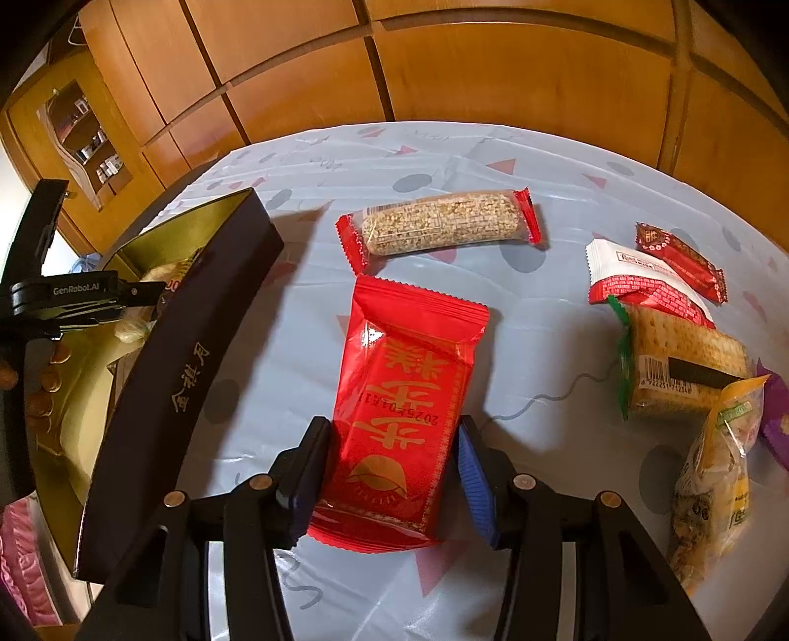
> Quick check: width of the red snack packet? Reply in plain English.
That'd be about 44 mm.
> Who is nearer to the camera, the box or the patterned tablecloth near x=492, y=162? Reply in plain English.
Looks like the box.
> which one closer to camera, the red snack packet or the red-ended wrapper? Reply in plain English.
The red snack packet is the nearer one.
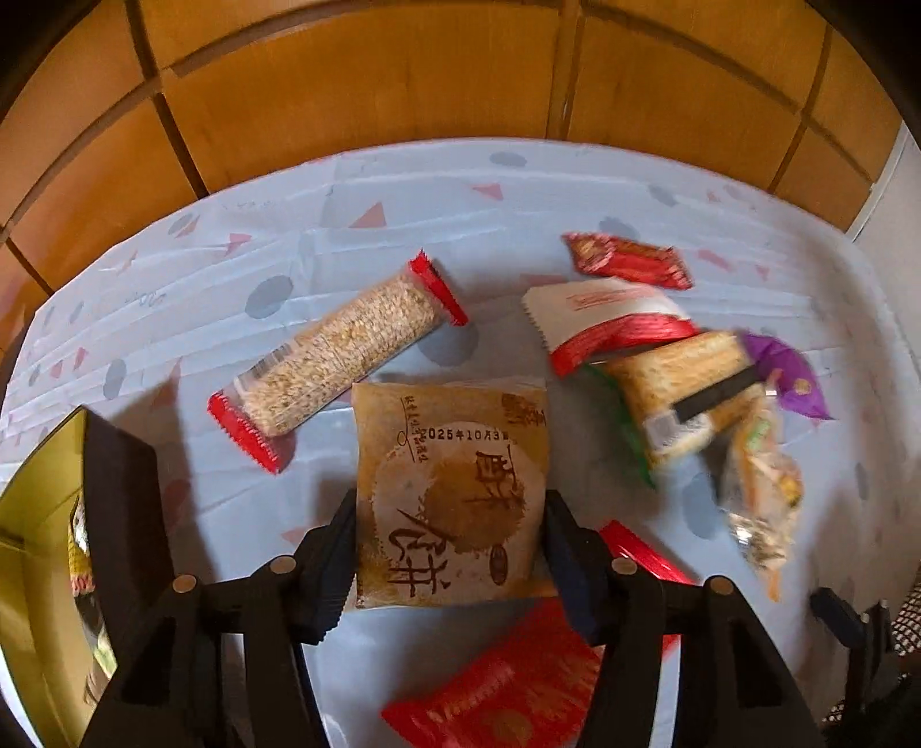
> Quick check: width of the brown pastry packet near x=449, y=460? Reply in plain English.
That'd be about 57 mm.
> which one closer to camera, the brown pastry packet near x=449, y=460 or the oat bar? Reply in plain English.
The brown pastry packet is the nearer one.
